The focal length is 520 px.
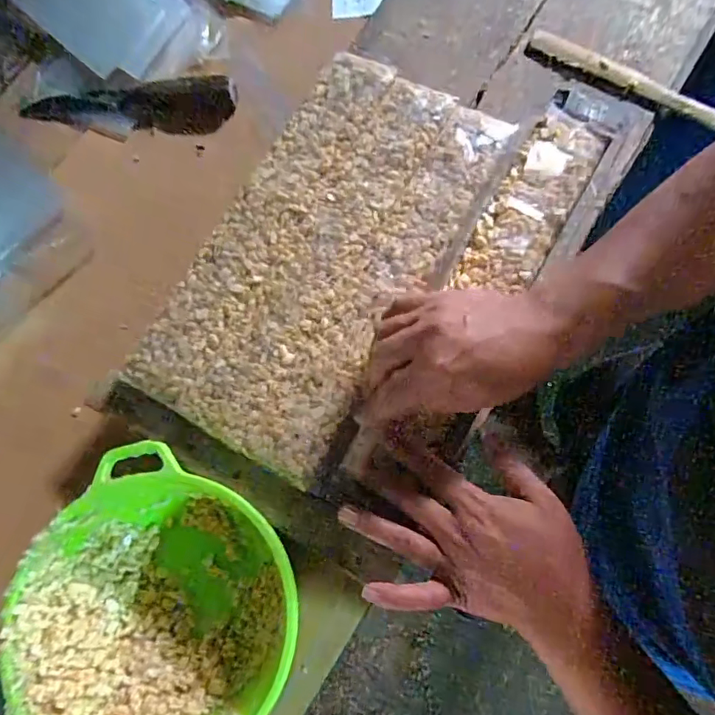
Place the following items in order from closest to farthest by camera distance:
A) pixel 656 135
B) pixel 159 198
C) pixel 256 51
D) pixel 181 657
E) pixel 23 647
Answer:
pixel 23 647 < pixel 181 657 < pixel 656 135 < pixel 159 198 < pixel 256 51

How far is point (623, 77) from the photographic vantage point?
52.5cm

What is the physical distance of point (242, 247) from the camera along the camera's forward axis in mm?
457

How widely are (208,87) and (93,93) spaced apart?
0.137m

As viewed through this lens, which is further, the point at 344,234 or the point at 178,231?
the point at 178,231

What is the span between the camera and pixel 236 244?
45.8cm

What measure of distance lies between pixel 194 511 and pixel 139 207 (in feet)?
1.082

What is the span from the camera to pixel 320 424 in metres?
0.407

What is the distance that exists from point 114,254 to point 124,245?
0.015 metres

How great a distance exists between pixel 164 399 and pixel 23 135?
413mm

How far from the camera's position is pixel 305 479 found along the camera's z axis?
39.6cm

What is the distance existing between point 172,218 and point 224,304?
0.577ft

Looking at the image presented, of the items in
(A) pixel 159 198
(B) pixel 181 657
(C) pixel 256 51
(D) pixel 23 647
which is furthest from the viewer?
(C) pixel 256 51

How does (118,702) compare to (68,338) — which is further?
(68,338)

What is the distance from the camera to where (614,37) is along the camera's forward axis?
0.548m

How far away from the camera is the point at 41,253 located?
22.15 inches

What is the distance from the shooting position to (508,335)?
0.329 metres

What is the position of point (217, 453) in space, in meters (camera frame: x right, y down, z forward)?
(-0.115, 0.080, 0.422)

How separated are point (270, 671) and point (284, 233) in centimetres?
37.1

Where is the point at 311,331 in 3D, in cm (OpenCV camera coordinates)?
(-3.8, -2.1, 43.1)

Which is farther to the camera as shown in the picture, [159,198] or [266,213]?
[159,198]

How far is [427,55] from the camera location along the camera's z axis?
0.550 meters

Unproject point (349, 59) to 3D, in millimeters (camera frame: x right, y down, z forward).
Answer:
(-8, -281, 507)
